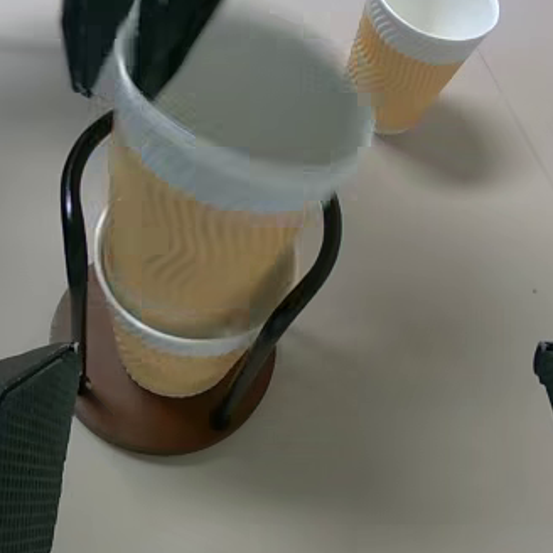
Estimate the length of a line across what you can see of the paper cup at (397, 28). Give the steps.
Real size ≈ 5.9 cm
Endpoints: (366, 3), (453, 73)
Size in the image = √((453 − 366)² + (73 − 3)²) = 112 px
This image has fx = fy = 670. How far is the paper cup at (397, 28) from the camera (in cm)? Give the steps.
Depth = focal length × real size ÷ size in the image = 670 × 5.9 ÷ 112 = 35.3 cm
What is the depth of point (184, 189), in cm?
16.1
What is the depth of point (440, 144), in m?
0.419
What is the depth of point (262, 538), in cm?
28.8
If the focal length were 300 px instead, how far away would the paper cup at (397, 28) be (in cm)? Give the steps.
Depth = focal length × real size ÷ size in the image = 300 × 5.9 ÷ 112 = 15.8 cm
